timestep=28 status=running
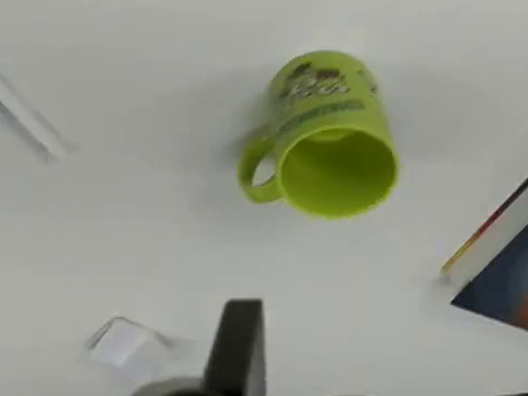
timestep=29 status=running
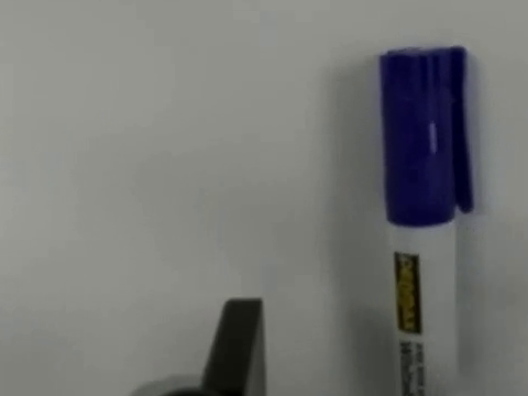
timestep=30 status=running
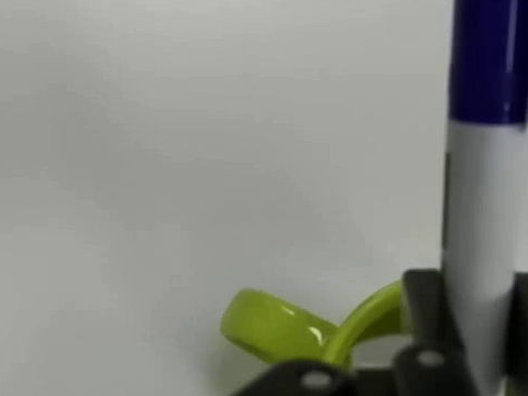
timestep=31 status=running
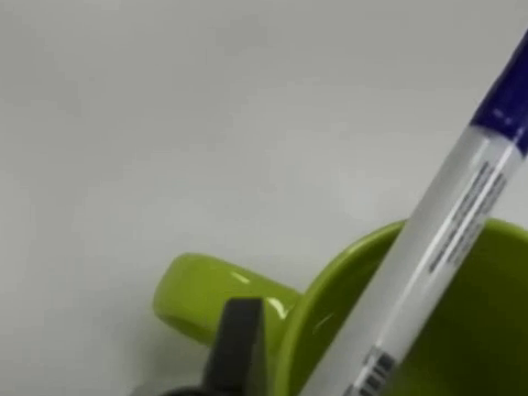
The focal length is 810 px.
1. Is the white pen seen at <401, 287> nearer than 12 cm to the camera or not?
nope
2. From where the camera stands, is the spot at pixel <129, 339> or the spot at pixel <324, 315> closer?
spot at pixel <324, 315>
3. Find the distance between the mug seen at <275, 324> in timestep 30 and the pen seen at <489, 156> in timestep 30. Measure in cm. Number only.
12.1
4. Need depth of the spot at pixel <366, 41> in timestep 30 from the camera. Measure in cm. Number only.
35.8
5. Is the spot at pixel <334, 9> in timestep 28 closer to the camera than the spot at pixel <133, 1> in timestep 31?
nope
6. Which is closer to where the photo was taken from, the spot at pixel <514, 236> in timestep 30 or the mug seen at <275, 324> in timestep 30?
spot at pixel <514, 236> in timestep 30
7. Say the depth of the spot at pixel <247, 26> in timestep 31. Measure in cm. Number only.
30.5
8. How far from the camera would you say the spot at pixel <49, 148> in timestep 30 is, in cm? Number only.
35.3
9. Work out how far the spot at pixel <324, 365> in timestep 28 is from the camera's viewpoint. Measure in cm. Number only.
87.7
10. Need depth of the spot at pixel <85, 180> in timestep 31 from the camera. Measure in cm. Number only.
28.9
